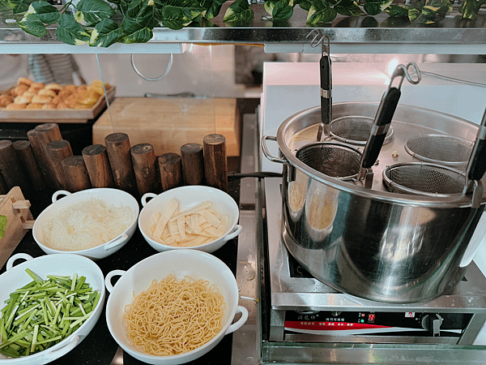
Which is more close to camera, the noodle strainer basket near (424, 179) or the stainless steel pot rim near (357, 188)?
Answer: The stainless steel pot rim
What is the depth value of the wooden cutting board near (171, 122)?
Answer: 1262 millimetres
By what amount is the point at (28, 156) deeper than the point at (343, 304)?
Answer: 394 millimetres
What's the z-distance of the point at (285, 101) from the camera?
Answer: 1107 millimetres
